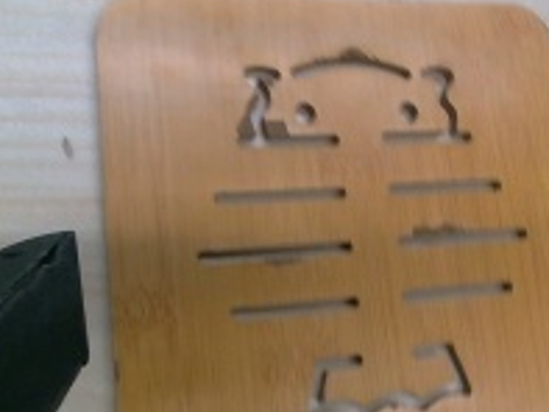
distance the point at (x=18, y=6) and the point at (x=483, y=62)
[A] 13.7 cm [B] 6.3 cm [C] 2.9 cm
A
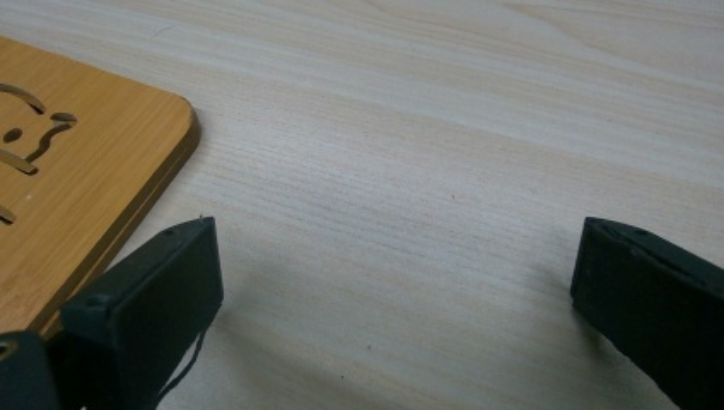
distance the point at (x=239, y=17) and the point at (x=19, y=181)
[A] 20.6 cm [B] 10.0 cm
B
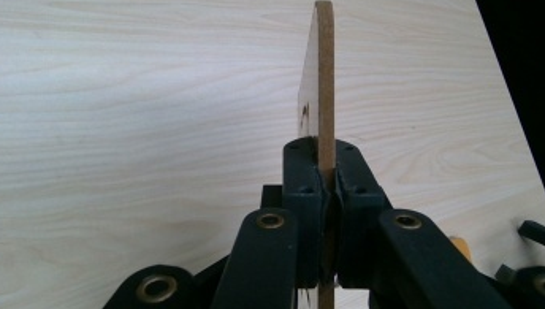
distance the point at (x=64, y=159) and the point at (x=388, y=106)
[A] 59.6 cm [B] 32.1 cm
B
